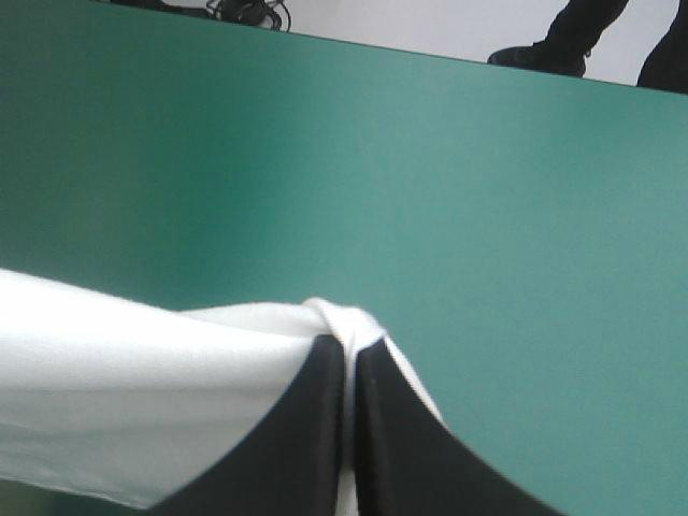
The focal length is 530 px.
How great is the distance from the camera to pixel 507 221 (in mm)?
504

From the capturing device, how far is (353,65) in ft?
1.934

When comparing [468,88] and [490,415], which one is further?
[468,88]

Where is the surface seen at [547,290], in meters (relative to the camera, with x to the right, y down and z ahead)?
(0.182, 0.051, 0.474)

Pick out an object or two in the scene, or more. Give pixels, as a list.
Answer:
- T-shirt (140, 398)

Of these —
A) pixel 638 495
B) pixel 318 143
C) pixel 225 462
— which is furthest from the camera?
pixel 318 143

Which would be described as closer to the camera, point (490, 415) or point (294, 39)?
point (490, 415)

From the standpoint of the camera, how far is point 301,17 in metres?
1.713

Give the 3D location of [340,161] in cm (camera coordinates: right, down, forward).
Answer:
(-0.3, -7.2, 53.4)

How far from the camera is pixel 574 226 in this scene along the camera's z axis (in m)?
0.502

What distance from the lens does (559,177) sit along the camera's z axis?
525 mm

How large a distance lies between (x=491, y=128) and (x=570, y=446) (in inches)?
12.07

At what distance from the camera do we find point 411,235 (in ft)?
1.633

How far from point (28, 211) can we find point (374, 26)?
55.25 inches

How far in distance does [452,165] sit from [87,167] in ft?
1.186

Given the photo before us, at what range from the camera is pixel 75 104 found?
22.15 inches

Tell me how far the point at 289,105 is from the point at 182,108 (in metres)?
0.113

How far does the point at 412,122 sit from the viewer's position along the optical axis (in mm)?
556
